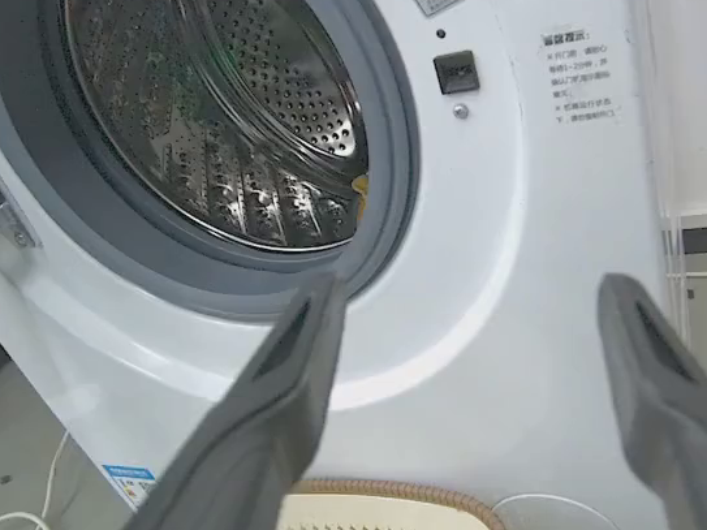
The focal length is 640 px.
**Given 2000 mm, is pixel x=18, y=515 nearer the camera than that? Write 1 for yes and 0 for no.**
1

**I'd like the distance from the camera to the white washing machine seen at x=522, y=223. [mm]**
around 357 mm

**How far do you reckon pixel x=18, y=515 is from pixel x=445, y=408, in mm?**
around 745 mm

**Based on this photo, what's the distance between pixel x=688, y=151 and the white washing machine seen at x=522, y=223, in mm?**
around 585 mm

